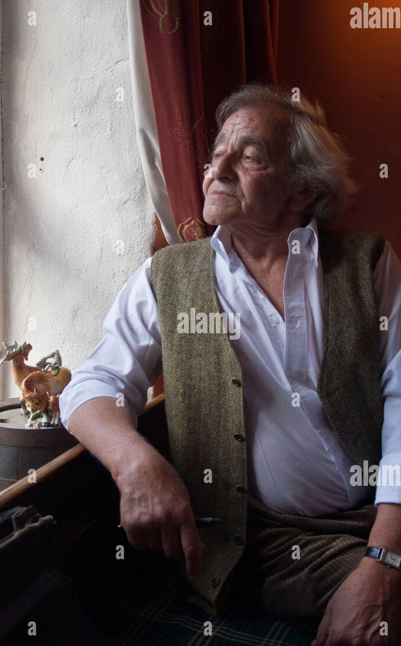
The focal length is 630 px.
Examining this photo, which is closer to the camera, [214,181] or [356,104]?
[214,181]

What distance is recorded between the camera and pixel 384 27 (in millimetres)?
2057

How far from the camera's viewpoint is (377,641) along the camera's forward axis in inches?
42.7

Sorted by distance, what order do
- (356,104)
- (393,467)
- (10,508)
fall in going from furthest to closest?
(356,104)
(393,467)
(10,508)

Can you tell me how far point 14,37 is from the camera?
1.85 meters

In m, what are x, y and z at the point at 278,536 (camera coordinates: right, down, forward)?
(0.16, 0.44, 1.29)

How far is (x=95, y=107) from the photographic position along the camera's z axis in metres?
1.81

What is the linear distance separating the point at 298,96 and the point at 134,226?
56 cm

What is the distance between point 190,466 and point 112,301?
0.69m

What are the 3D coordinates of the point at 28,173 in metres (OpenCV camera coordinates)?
(-0.50, -0.43, 1.88)

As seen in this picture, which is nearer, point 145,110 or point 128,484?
point 128,484

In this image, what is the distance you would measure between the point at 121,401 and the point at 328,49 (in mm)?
1449

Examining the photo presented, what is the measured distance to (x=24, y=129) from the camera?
1859 mm

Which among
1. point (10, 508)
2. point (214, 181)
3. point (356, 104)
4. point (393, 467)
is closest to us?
point (10, 508)

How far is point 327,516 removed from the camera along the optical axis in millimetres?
1337

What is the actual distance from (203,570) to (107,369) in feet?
1.51

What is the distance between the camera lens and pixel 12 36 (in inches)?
73.1

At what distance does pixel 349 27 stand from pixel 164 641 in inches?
74.1

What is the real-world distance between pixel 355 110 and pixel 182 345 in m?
1.19

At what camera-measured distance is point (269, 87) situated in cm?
167

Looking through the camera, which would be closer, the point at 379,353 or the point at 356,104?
the point at 379,353

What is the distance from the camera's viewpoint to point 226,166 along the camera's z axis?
1464 mm

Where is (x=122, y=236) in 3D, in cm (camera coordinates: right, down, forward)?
(-22, -25, 183)
